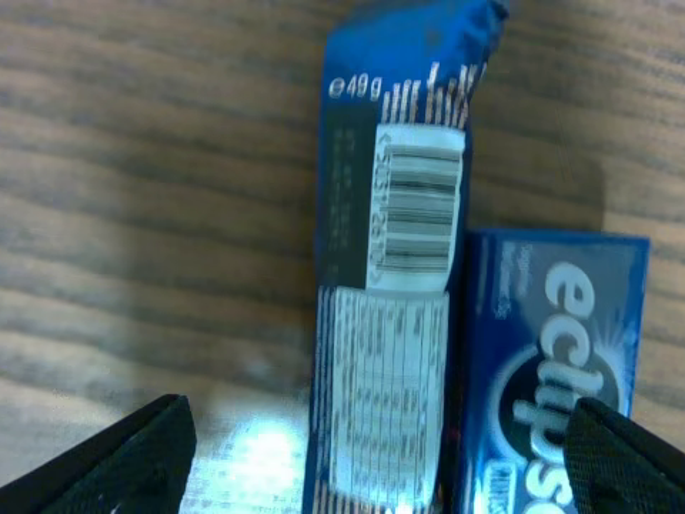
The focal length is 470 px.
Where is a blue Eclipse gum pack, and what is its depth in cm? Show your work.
Position in the image: (554, 299)
Opposite edges: (467, 370), (633, 378)
Span in pixels = sqrt((633 - 467)**2 + (378 - 370)**2) = 166 px
Actual span ~ 3.6 cm
Distance = focal length * actual span / span in pixels = 470 * 3.6 / 166 = 10.2 cm
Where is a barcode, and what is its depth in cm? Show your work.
Position in the image: (418, 150)
Opposite edges: (408, 289), (421, 126)
Span in pixels = sqrt((421 - 408)**2 + (289 - 126)**2) = 164 px
Actual span ~ 3.0 cm
Distance = focal length * actual span / span in pixels = 470 * 3.0 / 164 = 8.6 cm
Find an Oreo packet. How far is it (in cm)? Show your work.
Position in the image: (408, 50)
Opposite edges: (316, 245), (460, 264)
Span in pixels = sqrt((460 - 316)**2 + (264 - 245)**2) = 145 px
Actual span ~ 2.8 cm
Distance = focal length * actual span / span in pixels = 470 * 2.8 / 145 = 9.1 cm
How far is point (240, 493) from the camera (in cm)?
11.7
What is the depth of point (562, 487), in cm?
9.8
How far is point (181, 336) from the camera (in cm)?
11.1
